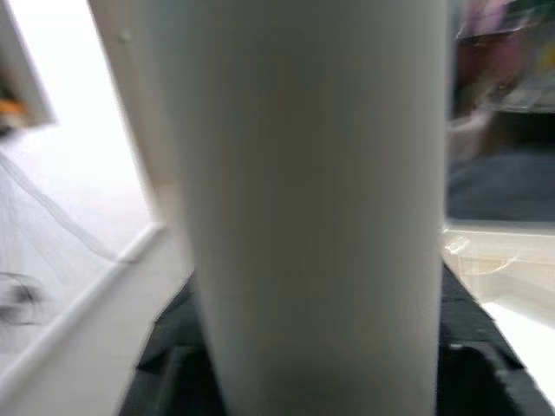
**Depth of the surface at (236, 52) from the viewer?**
54 millimeters

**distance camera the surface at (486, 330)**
62 millimeters

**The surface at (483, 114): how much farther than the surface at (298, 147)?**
809 millimeters

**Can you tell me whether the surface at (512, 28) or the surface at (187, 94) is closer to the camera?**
The surface at (187, 94)

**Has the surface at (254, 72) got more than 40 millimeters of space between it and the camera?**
Yes

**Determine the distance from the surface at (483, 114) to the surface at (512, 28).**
219 millimeters

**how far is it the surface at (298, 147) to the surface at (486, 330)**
47 millimeters

